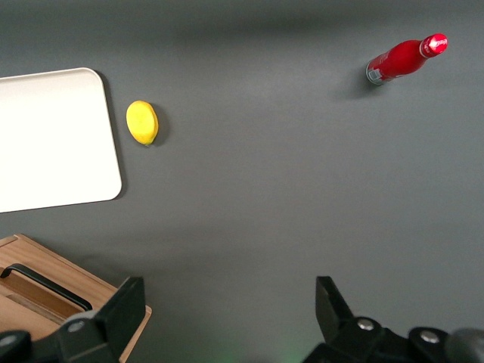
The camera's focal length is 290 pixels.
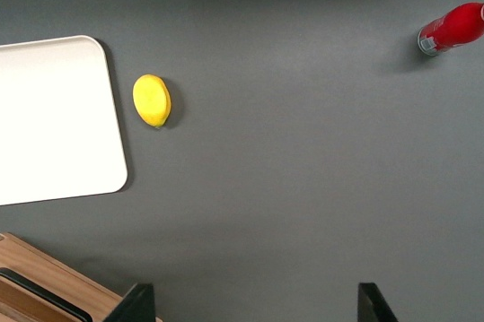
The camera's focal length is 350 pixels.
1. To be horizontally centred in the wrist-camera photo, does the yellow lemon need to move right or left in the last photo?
Right.
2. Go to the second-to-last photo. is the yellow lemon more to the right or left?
Left.
